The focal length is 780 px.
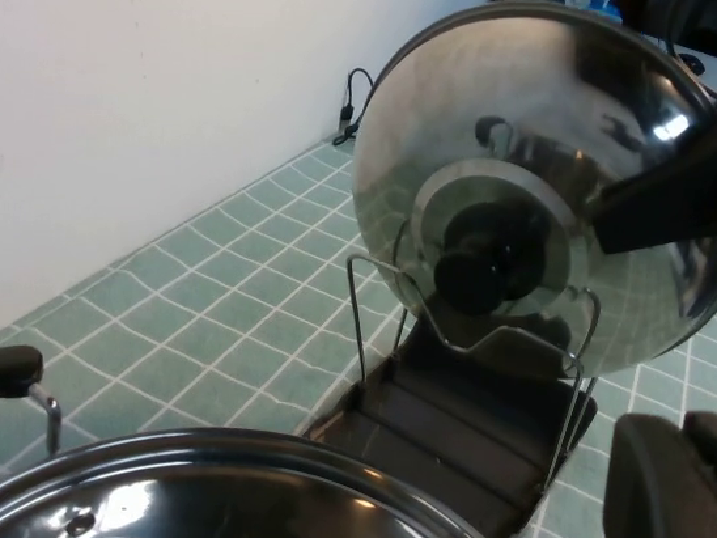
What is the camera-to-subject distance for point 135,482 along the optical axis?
31.8cm

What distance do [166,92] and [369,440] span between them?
1.041 ft

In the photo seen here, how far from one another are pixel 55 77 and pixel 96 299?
18.5 centimetres

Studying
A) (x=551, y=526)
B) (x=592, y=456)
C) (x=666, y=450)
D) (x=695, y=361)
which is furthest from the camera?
(x=695, y=361)

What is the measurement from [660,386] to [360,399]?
0.878 feet

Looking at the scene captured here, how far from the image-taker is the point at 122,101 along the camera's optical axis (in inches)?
22.88

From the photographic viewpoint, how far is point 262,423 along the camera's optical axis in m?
0.537

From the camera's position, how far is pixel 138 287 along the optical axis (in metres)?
0.646

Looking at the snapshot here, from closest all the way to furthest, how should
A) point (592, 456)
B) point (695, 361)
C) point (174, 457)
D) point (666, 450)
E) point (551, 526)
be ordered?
1. point (666, 450)
2. point (174, 457)
3. point (551, 526)
4. point (592, 456)
5. point (695, 361)

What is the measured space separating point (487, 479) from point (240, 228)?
35.6cm

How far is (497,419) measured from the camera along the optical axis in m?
0.587

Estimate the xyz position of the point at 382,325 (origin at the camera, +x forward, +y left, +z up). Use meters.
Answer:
(0.664, -0.021, -0.048)

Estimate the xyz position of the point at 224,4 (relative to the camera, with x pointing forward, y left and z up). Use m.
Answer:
(0.652, 0.111, 0.219)

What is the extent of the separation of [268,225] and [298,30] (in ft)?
0.654

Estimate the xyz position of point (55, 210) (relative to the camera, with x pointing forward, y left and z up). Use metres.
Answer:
(0.560, 0.214, 0.042)

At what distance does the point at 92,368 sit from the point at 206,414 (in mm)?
89

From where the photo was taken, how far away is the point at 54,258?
22.77 inches

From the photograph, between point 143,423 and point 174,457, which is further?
point 143,423

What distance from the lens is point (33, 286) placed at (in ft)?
1.864

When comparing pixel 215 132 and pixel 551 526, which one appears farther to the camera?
pixel 215 132

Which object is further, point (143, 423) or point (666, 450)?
point (143, 423)

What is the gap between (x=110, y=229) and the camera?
0.629 metres

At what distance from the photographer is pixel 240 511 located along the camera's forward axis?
0.332 meters
